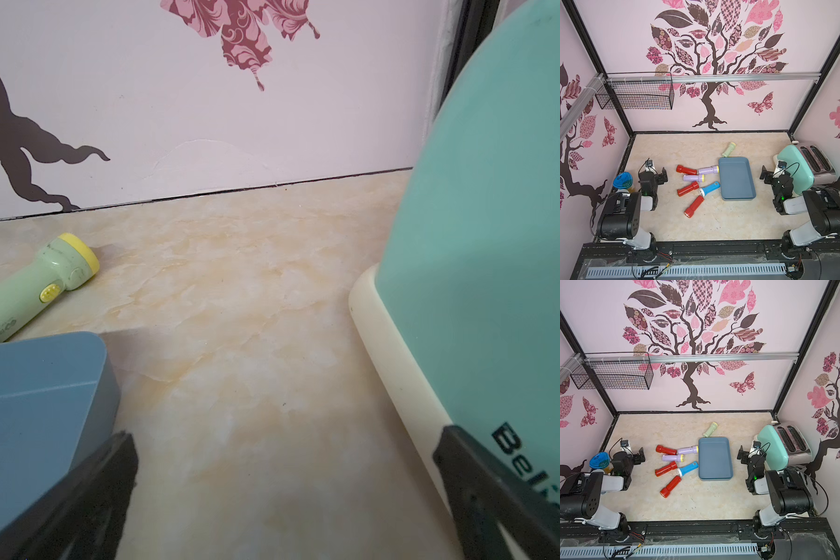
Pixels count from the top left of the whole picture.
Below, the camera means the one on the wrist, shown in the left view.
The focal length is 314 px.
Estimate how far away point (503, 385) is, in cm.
11.9
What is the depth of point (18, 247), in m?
0.37
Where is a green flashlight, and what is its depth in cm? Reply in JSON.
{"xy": [10, 300], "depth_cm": 26.6}
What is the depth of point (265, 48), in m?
0.40
